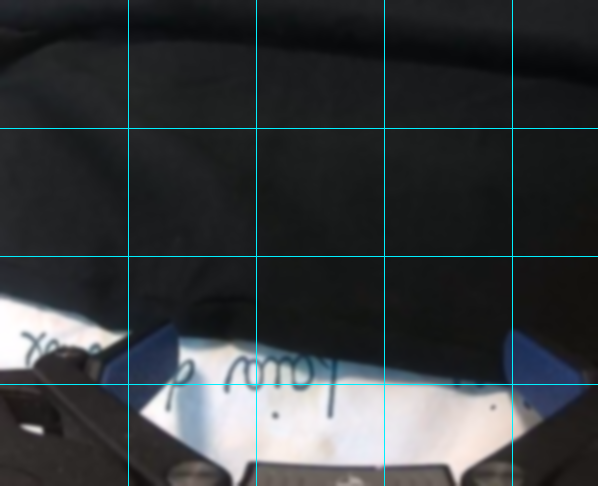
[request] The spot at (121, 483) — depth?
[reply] The camera is 6.1 centimeters from the spot at (121, 483).
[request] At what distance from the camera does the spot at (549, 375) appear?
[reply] Maybe 10.3 centimeters.
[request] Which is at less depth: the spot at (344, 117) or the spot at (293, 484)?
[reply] It's the spot at (293, 484).
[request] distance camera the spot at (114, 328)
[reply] Roughly 15.6 centimeters from the viewpoint.
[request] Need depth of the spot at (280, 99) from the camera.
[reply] Roughly 18.8 centimeters.
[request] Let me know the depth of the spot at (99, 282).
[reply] Depth: 16.3 centimeters.
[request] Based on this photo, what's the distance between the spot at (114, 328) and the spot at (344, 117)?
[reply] I get 10.7 centimeters.
